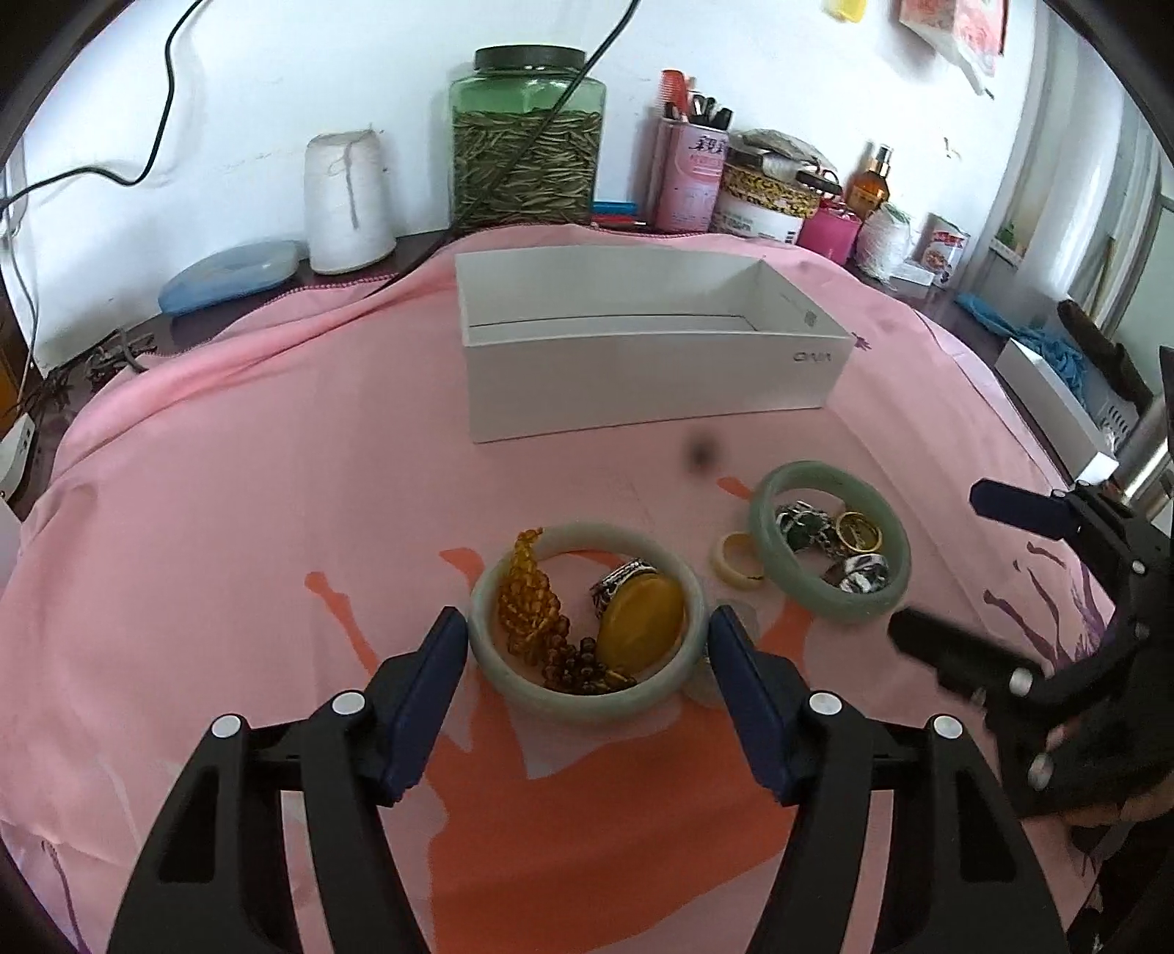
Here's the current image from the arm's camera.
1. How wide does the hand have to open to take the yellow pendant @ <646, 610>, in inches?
About 0.8 inches
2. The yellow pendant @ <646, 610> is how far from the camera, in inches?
About 4.5 inches
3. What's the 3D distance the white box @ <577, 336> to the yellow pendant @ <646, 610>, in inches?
About 3.8 inches
